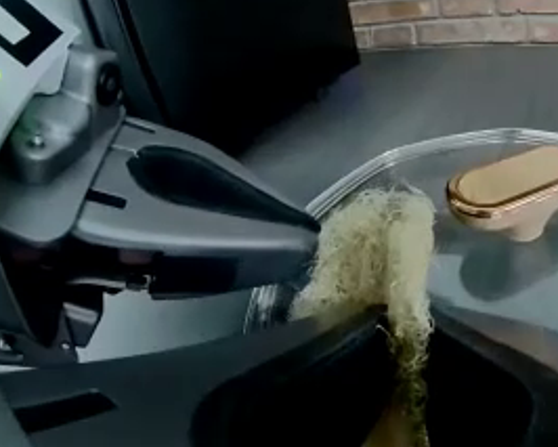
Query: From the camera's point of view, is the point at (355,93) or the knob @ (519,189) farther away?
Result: point at (355,93)
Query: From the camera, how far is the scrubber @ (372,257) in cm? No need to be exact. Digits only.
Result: 12
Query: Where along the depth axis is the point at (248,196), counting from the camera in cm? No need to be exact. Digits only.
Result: 16
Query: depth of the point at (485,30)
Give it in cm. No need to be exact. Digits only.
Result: 45
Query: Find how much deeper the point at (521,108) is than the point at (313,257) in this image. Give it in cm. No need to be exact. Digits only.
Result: 11
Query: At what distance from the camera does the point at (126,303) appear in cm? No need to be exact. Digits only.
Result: 26
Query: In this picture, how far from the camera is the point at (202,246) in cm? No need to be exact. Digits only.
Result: 12
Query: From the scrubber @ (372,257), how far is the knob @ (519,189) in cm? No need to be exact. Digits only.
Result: 7
